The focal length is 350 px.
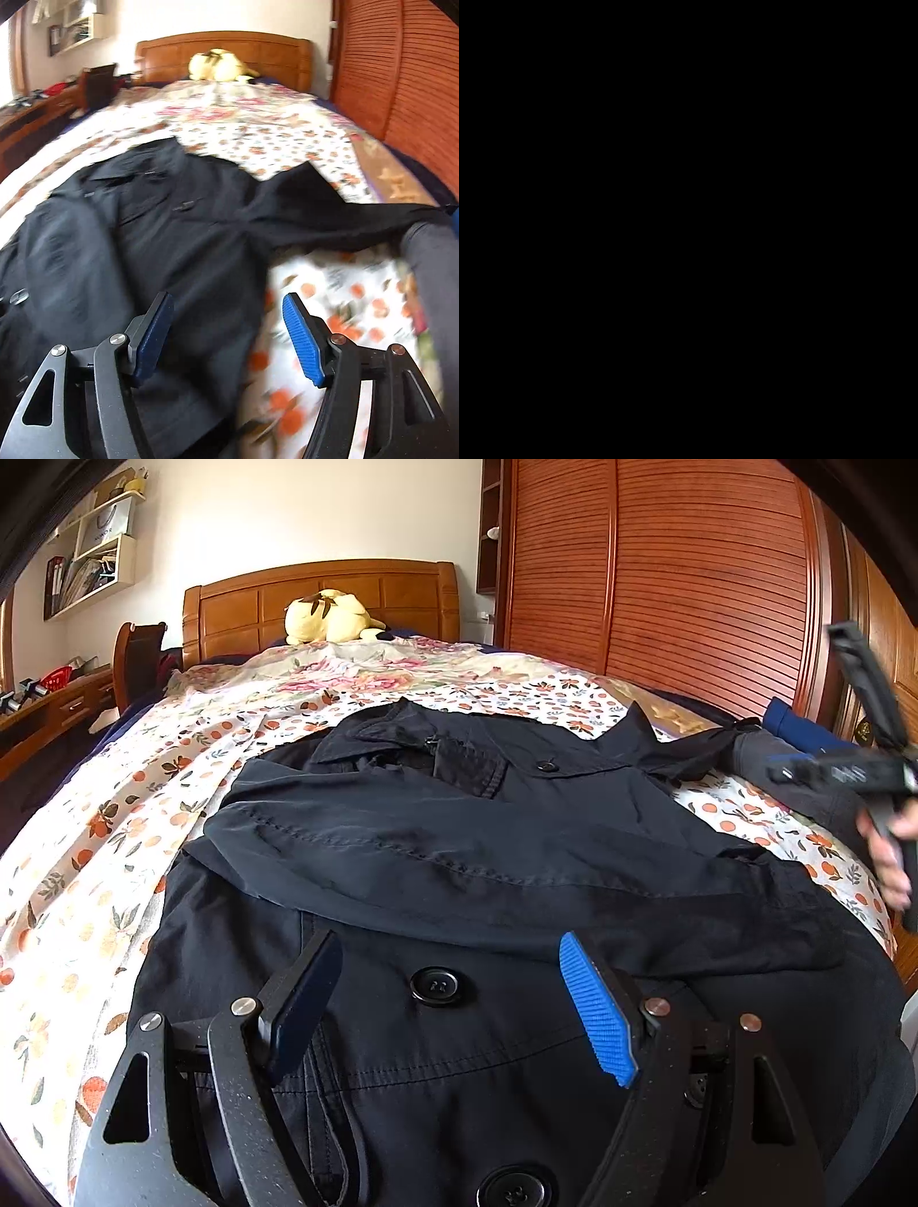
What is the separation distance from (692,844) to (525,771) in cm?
17.6

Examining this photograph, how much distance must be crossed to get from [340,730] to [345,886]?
273 mm

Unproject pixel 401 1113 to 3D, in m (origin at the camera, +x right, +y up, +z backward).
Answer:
(-0.016, -0.087, -0.091)

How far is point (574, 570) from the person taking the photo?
0.912 meters

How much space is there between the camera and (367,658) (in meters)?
1.151

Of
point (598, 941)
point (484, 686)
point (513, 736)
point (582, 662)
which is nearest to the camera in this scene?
point (598, 941)

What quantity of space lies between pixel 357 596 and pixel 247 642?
558 millimetres

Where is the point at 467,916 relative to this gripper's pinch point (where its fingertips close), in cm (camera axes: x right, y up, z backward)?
(0.9, -0.1, -4.8)

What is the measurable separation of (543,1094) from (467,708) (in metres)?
0.568

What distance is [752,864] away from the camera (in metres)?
0.206

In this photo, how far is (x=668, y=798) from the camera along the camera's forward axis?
30.0 centimetres

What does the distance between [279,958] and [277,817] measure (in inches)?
5.49

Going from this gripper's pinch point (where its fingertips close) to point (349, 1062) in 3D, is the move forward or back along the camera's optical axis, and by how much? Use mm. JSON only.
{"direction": "back", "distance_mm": 25}

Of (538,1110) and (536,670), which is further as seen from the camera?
(536,670)

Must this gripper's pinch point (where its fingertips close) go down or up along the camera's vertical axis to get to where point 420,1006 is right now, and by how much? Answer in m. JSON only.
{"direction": "down", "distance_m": 0.029}

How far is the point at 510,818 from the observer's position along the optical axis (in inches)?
10.48

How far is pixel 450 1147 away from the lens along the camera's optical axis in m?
0.081

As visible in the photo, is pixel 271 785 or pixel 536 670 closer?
pixel 271 785

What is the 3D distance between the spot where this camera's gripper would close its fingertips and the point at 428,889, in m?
0.068

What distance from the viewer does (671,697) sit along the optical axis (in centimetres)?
66.3

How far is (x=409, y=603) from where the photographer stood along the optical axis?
56.88 inches

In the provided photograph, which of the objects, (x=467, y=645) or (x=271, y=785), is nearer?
(x=271, y=785)

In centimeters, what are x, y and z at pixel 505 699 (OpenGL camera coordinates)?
(10.8, 28.6, -64.9)

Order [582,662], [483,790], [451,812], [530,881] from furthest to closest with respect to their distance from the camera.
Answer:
[582,662] → [483,790] → [451,812] → [530,881]

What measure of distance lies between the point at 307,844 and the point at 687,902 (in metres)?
0.249

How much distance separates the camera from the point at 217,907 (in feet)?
0.542

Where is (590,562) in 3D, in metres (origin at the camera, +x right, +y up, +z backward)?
(0.465, 0.940, -0.827)
